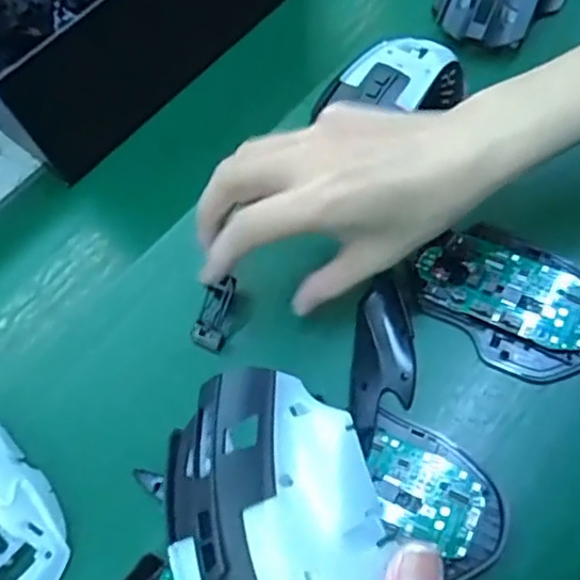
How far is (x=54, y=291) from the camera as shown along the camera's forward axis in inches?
15.66

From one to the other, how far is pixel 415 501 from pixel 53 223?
10.80 inches

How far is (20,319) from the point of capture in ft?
1.287

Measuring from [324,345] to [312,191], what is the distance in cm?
10.2

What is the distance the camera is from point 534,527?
29.9 centimetres

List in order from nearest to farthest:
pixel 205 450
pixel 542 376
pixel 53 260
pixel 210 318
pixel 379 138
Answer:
1. pixel 205 450
2. pixel 379 138
3. pixel 542 376
4. pixel 210 318
5. pixel 53 260

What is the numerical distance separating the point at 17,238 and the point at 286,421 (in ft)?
0.944

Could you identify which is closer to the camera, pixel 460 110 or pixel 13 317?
pixel 460 110

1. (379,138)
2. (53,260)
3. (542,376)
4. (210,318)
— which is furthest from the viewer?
(53,260)

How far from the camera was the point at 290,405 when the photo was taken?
0.195 m

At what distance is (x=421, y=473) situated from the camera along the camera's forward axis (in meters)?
0.309

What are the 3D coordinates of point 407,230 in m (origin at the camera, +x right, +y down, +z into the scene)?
(0.055, -0.027, 0.297)

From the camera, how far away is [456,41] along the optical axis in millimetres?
424

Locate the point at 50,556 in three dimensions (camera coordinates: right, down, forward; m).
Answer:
(-0.113, 0.128, 0.320)

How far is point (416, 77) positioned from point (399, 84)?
0.040ft

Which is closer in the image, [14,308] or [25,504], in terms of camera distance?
[25,504]

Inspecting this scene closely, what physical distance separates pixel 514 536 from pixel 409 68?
27.0 centimetres

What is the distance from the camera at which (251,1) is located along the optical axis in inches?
17.64

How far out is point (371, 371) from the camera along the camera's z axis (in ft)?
1.111

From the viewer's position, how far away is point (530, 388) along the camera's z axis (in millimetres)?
327

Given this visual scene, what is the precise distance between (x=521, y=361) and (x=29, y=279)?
0.288m

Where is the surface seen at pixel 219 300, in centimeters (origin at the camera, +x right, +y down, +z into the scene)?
(-3.8, 0.6, 36.7)

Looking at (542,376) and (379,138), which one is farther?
(542,376)
